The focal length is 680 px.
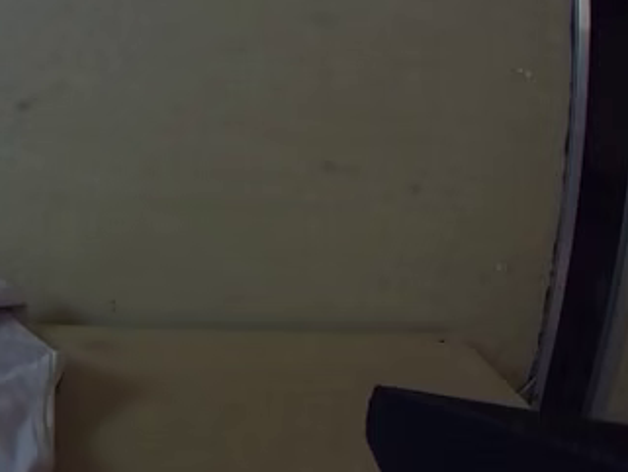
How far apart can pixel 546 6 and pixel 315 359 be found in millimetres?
380

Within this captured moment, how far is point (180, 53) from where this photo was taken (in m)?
0.52

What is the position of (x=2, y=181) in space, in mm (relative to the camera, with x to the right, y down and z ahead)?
(-257, -46, 517)

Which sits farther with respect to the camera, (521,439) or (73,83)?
(73,83)

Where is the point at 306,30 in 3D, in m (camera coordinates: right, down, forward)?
(-0.002, -0.169, 0.540)

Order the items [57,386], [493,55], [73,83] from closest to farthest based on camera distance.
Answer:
[57,386], [73,83], [493,55]

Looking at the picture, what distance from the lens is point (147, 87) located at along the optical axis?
1.721 ft

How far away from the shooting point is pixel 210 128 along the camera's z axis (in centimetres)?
54.1

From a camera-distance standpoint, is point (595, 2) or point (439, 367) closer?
point (439, 367)

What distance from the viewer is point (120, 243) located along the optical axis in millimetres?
547

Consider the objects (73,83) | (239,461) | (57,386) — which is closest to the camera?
(239,461)

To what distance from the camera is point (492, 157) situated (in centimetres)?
59.6

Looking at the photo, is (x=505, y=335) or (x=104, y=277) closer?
(x=104, y=277)

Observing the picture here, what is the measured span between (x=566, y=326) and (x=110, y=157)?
1.521ft

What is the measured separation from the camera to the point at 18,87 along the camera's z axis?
1.653 feet

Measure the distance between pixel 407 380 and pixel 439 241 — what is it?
0.15 m

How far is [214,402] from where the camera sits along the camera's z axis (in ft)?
1.41

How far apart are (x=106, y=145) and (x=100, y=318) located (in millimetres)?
149

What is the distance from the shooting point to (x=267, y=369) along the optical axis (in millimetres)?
492

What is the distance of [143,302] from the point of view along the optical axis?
560 millimetres

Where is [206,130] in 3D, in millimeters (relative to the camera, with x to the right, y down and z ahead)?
(-87, -87, 541)

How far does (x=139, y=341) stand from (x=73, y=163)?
15.7 centimetres
